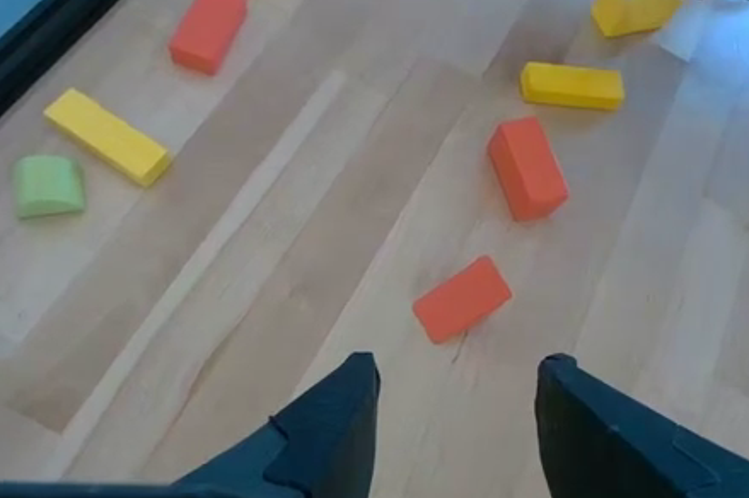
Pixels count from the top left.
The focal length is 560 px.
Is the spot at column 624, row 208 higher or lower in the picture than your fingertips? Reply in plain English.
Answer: In the picture, the spot at column 624, row 208 appears higher than the fingertips.
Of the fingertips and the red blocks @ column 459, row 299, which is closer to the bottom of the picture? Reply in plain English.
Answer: The fingertips are nearer the bottom of the picture than the red blocks @ column 459, row 299.
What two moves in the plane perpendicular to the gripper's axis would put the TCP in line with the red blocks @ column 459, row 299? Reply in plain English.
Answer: Aligning the claw with the red blocks @ column 459, row 299 in the gripper frame takes 2.2 centimetres to the right and 6.5 centimetres down.
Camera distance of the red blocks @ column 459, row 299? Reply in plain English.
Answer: Relative to the camera, the red blocks @ column 459, row 299 sit at a depth of 33.2 centimetres.
